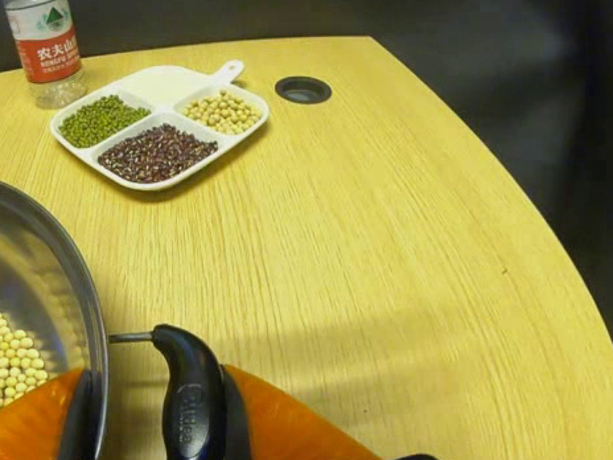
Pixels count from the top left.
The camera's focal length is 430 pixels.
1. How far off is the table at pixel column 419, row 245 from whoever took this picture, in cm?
26.8
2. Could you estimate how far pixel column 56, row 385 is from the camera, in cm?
11.4
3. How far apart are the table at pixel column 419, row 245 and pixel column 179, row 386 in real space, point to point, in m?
0.189
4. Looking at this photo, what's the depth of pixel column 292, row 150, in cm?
32.2
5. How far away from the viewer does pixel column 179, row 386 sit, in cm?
12.2
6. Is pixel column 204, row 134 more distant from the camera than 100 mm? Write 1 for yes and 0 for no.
1
